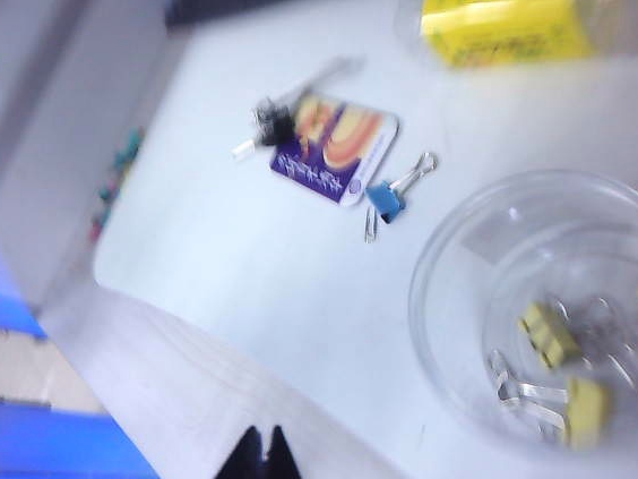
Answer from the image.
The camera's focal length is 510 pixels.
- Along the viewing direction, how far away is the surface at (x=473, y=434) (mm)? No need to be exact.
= 245
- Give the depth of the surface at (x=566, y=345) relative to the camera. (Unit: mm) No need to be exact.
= 222
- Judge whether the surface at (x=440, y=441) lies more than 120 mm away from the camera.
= yes
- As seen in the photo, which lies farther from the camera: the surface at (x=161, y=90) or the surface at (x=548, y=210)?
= surface at (x=161, y=90)
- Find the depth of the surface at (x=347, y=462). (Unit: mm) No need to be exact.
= 352
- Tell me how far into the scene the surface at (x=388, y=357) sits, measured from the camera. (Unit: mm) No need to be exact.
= 290
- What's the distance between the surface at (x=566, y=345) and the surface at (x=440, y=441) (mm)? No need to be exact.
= 77
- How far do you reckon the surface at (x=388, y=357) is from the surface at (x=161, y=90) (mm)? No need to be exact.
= 659
